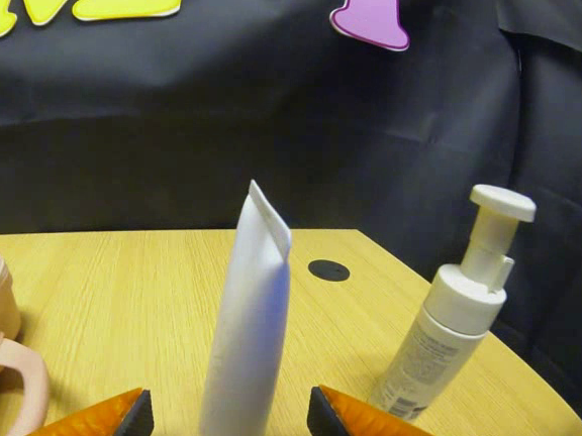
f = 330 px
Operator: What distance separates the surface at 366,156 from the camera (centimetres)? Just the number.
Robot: 49.5
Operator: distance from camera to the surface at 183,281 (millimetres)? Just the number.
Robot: 326
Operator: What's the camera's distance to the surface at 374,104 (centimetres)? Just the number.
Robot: 46.7
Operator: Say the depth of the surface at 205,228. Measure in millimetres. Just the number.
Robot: 447
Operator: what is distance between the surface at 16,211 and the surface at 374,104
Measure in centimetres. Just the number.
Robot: 55.6
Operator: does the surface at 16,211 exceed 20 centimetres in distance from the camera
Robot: Yes.
